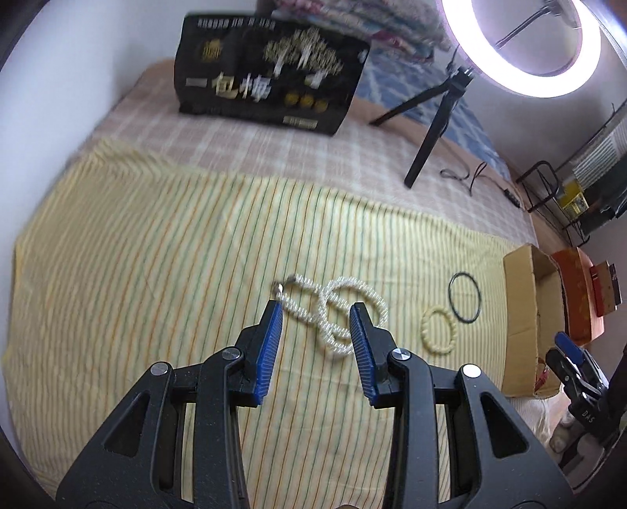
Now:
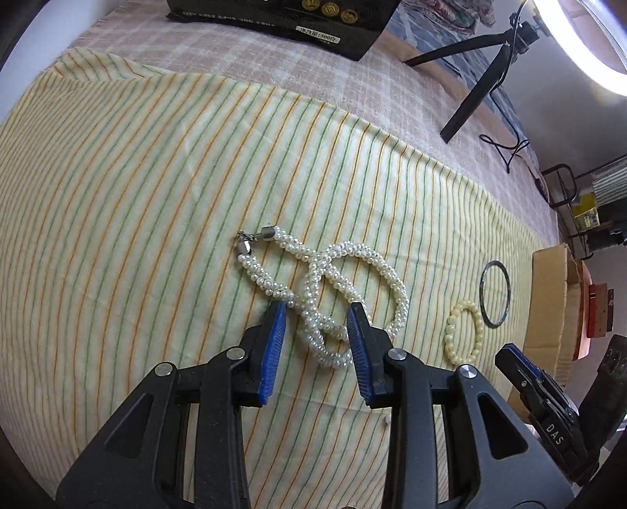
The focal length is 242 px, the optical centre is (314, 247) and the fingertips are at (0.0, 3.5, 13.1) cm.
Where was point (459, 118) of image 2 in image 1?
[416, 167]
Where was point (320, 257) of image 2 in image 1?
[325, 288]
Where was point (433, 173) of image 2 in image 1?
[397, 218]
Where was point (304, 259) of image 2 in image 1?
[315, 291]
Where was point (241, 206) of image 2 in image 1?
[272, 265]
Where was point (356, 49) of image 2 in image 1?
[330, 127]
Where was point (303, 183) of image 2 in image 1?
[307, 246]
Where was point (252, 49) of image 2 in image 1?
[255, 144]
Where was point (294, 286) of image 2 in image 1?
[311, 309]
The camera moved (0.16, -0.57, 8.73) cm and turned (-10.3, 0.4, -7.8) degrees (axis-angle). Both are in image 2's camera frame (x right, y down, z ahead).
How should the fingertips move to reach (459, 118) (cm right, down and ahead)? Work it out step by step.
Same point in image 1: (416, 167)
Lens distortion: too large to triangulate
Depth ≈ 21.2 cm
Right of the camera ≈ 16.7 cm
Down from the camera ≈ -14.8 cm
Offset = (right, down, depth) − fingertips = (16.7, -14.8, 21.2) − (0.0, 3.5, 13.1) = (16.7, -18.3, 8.1) cm
Is that point where the fingertips would close? no
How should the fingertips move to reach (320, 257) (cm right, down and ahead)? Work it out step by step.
Same point in image 1: (325, 288)
Lens distortion: too large to triangulate
Depth ≈ 13.0 cm
Right of the camera = (x − centre x) × depth ÷ focal length = (320 − 314) × 13.0 ÷ 242 = 0.3 cm
Down from the camera = (y − centre y) × depth ÷ focal length = (257 − 247) × 13.0 ÷ 242 = 0.5 cm
Offset = (right, down, depth) − fingertips = (0.3, 0.5, 13.0) − (0.0, 3.5, 13.1) = (0.3, -3.0, -0.1) cm
Is that point where the fingertips would close? no
